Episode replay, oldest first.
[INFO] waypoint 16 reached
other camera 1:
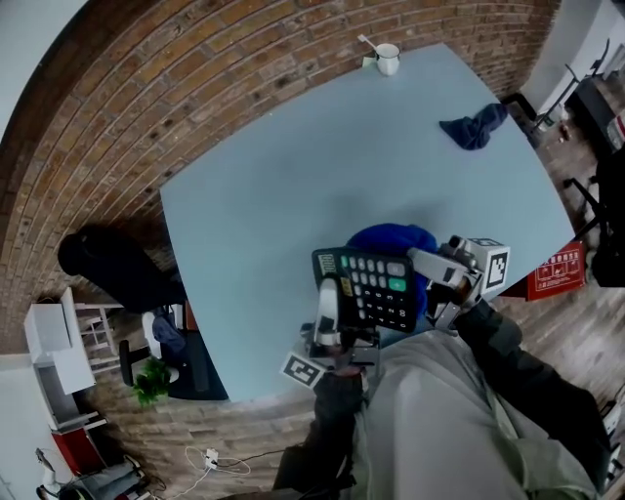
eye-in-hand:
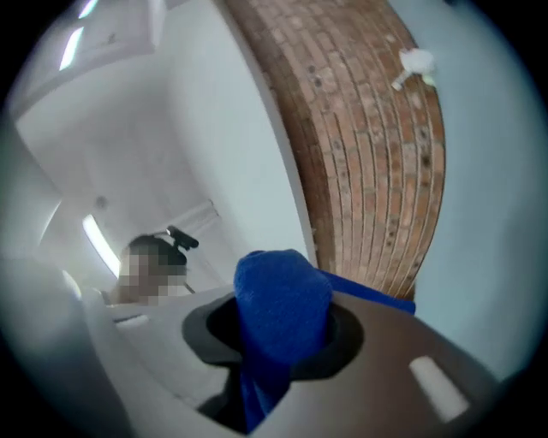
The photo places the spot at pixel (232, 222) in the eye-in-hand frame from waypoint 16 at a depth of 147.4 centimetres.
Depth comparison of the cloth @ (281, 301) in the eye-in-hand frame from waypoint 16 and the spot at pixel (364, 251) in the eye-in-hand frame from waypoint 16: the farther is the spot at pixel (364, 251) in the eye-in-hand frame from waypoint 16.
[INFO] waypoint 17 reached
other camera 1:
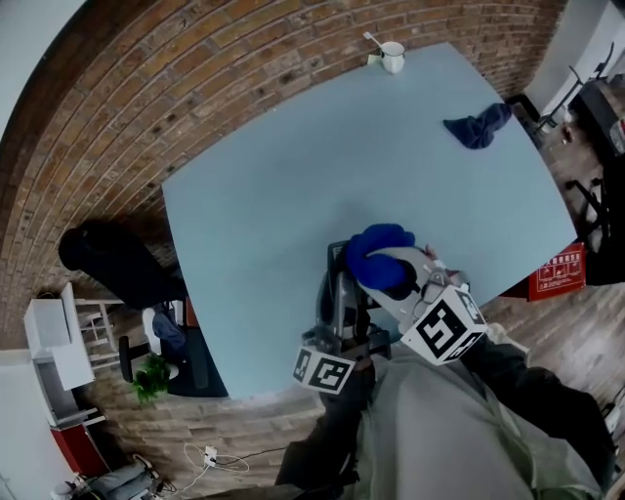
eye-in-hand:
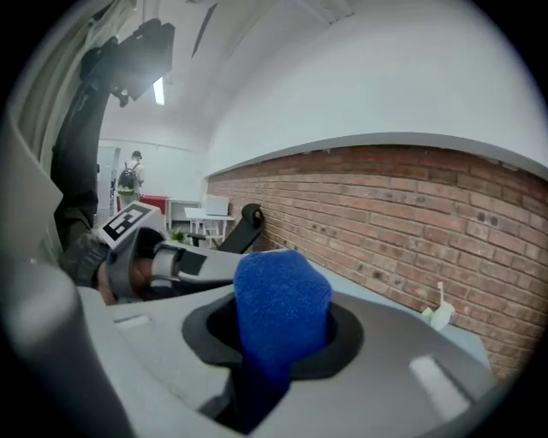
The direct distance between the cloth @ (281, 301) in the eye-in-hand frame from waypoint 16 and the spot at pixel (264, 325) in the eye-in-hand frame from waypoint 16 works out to 1.9 centimetres.
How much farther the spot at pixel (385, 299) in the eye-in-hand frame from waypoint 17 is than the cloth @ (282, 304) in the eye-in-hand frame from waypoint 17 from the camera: 34.9 centimetres.
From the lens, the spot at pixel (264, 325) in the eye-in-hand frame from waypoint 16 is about 6.4 centimetres away.
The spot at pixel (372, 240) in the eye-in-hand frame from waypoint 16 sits 61.6 centimetres from the camera.
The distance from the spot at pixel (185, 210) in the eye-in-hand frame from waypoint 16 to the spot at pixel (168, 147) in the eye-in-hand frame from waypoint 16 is 89.9 centimetres.
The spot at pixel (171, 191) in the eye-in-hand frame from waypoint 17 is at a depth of 294.5 centimetres.
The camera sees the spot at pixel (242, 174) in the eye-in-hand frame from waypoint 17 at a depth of 158.8 centimetres.
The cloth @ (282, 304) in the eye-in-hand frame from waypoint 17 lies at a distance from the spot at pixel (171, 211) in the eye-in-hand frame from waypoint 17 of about 404.6 centimetres.
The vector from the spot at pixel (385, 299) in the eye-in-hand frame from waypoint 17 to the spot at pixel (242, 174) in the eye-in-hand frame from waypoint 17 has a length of 175.3 centimetres.
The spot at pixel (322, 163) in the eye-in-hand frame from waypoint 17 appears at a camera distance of 73.5 centimetres.
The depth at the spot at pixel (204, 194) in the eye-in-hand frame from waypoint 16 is 170.0 centimetres.
